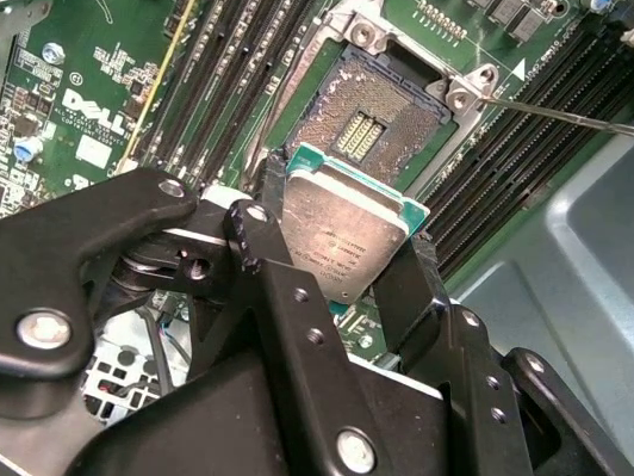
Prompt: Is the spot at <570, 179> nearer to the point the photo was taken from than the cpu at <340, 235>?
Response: Nope.

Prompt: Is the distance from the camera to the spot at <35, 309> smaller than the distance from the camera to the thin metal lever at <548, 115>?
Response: Yep.

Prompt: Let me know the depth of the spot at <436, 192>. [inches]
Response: 8.4

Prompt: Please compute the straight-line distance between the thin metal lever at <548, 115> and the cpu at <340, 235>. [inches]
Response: 3.0

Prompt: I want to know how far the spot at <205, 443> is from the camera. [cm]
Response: 6.1

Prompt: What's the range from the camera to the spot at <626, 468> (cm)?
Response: 9.3

